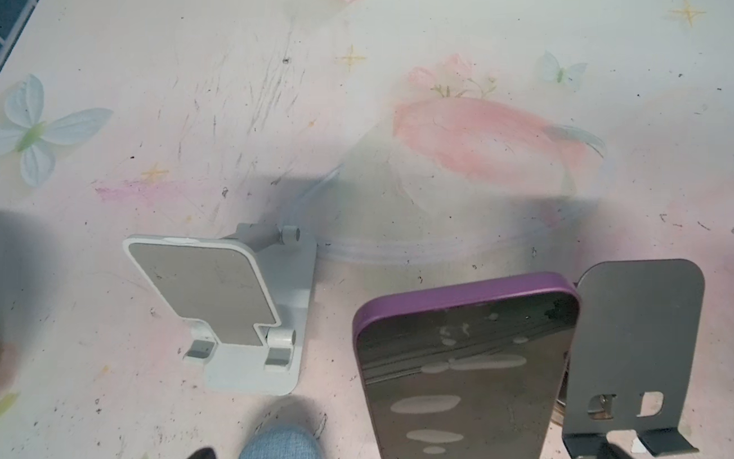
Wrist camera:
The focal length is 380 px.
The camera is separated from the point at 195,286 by 213 mm.
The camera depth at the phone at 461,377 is 124 mm.
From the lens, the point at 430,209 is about 305 mm away.
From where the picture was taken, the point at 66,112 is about 382 mm away.
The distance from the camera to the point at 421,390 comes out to 127 mm.
